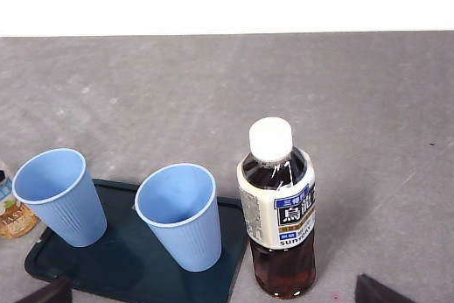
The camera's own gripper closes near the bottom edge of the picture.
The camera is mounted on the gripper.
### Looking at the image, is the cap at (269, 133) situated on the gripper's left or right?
From the hand's current position, the cap at (269, 133) is to the right.

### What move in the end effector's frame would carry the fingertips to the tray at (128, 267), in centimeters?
The TCP reaches the tray at (128, 267) after a tool-frame translation of 10.2 centimeters to the left, 18.0 centimeters down and 30.4 centimeters forward.

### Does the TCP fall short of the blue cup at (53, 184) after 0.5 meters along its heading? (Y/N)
N

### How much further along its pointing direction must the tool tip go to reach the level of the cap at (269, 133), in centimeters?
The approach-axis offset between the TCP and the cap at (269, 133) is 17.5 centimeters.

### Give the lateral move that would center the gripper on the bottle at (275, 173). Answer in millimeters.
Relative to the jaws, the side-to-side position of the bottle at (275, 173) is 45 millimeters to the right.

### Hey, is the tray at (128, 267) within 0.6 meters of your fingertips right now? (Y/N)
Y

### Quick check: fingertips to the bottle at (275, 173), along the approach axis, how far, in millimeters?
In the pointing direction, the distance still to close between the jaws and the bottle at (275, 173) is 174 millimeters.

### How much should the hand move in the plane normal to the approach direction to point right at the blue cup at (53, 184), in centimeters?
Aligning the claw with the blue cup at (53, 184) in the tool frame takes 19.6 centimeters to the left and 9.2 centimeters down.

